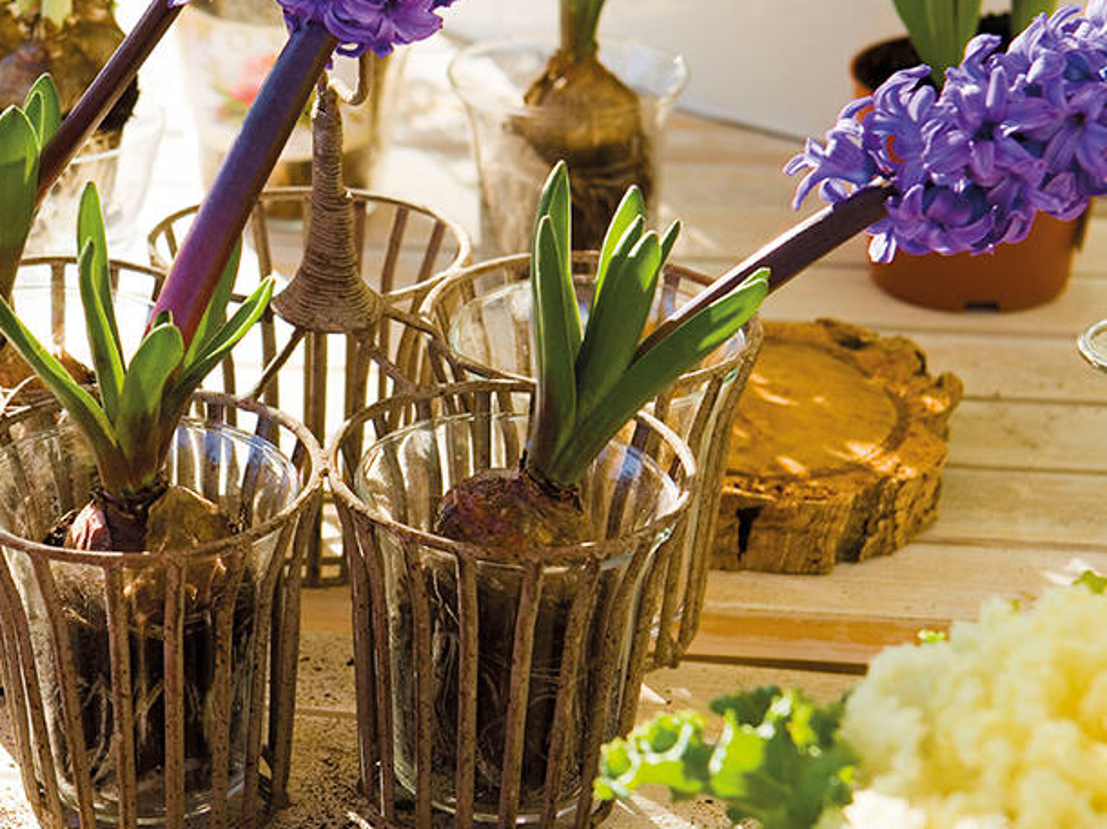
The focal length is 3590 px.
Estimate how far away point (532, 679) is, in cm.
89.5
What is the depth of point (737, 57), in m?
1.412
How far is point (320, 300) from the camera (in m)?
0.952
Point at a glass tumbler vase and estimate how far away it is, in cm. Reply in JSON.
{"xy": [146, 628], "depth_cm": 88.4}
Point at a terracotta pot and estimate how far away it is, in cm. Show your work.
Location: (971, 269)
Endpoints: (871, 44), (1013, 309)
Apparent size = √((1013 − 871)² + (309 − 44)²) = 301 px
True size ≈ 10.4 cm
Distance = focal length × true size / apparent size = 3590 × 10.4 / 301 = 124.0 cm
